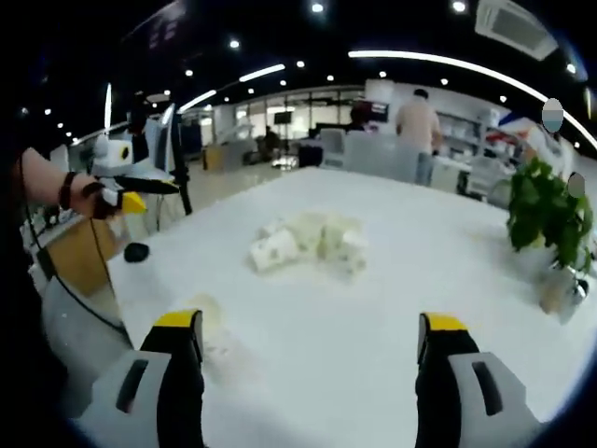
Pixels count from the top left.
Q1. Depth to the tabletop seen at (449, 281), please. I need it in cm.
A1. 31.8

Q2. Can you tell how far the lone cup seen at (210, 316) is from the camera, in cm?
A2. 17.8

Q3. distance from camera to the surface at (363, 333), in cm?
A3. 24.5

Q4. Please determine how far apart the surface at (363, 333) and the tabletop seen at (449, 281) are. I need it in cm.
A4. 22.5

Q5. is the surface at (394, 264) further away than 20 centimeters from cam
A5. Yep.

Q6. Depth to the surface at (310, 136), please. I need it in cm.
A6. 467.5

